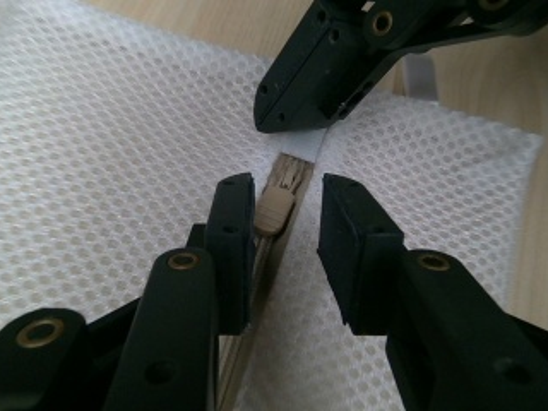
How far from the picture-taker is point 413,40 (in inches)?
3.23

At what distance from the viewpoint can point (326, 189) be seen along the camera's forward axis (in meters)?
0.088

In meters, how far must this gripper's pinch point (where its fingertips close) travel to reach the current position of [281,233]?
0.009

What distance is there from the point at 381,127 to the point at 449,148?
25 mm

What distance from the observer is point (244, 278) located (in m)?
0.072

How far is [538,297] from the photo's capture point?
0.126 m

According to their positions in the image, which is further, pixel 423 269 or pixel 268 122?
pixel 268 122

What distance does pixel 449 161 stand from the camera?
13.3cm

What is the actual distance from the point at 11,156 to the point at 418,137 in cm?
13.8

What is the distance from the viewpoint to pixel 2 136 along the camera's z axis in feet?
0.388

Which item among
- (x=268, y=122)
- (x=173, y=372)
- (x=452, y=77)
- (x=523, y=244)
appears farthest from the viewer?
(x=452, y=77)

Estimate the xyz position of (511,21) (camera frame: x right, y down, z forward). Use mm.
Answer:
(46, -36, 73)

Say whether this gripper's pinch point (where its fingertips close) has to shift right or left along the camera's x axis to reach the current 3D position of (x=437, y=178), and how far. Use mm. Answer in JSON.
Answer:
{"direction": "right", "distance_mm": 51}

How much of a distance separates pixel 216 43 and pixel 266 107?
2.05 inches

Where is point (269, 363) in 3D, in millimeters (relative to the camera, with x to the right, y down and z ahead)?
(-1, 46, 108)

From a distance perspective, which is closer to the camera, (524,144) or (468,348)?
(468,348)

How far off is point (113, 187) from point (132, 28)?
66 mm

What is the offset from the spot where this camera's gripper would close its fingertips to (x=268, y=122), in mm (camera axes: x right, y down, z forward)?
(-8, -31, -2)

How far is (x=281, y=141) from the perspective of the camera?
13.0 centimetres

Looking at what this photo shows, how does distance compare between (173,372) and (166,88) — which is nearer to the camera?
(173,372)

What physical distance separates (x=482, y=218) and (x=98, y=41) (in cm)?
15.3

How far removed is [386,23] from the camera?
8.1 centimetres

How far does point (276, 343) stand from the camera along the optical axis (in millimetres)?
110

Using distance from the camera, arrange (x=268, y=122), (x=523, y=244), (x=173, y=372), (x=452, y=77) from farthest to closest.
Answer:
(x=452, y=77) → (x=523, y=244) → (x=268, y=122) → (x=173, y=372)

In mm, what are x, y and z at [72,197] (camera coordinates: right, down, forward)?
(-64, -2, 116)

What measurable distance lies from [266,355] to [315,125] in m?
0.069

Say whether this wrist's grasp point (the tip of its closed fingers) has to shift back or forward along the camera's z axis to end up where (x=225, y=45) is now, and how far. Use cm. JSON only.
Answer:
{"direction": "forward", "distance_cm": 3.0}
